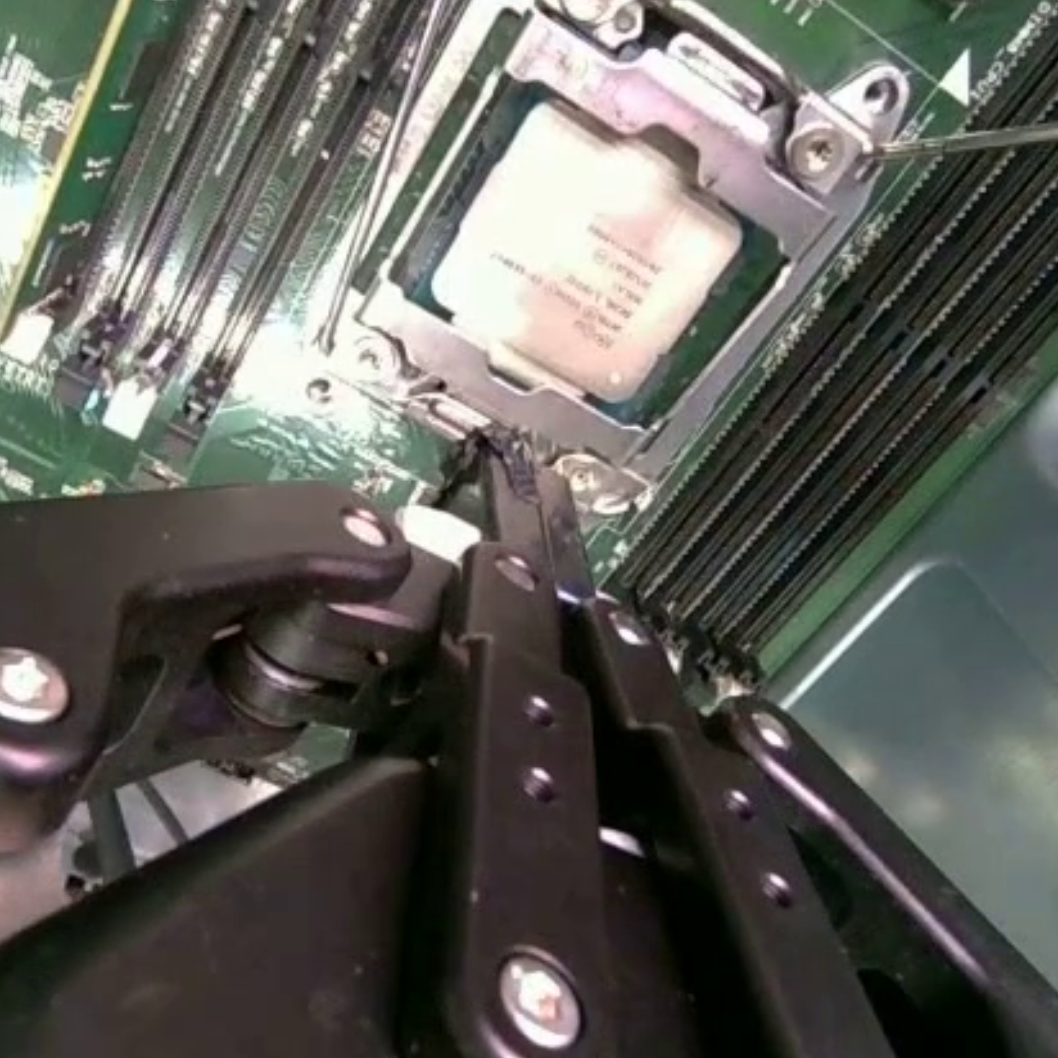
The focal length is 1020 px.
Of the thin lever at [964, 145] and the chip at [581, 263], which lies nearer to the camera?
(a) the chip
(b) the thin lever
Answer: b
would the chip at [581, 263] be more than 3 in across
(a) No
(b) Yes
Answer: a
